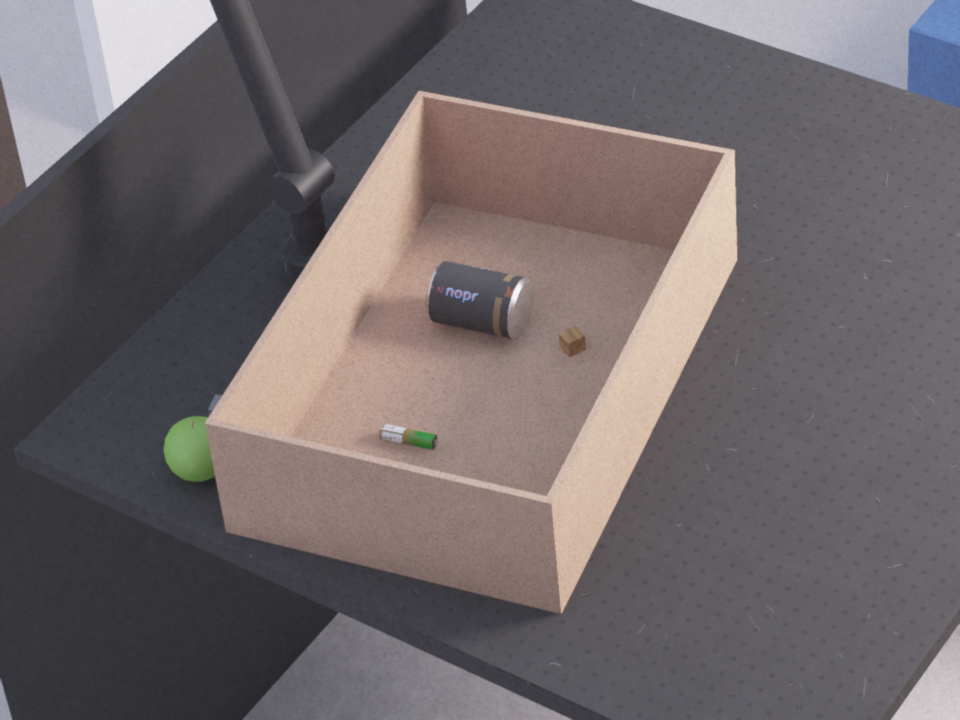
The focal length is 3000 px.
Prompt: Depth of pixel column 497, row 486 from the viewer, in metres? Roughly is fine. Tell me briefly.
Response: Approximately 3.1 m.

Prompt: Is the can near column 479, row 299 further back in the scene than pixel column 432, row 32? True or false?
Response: False

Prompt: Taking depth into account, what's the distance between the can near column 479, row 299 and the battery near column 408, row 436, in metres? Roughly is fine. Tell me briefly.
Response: Around 0.2 m, point to point.

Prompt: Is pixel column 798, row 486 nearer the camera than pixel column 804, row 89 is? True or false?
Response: True

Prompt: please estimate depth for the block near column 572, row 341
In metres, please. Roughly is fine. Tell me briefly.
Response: Around 3.5 m.

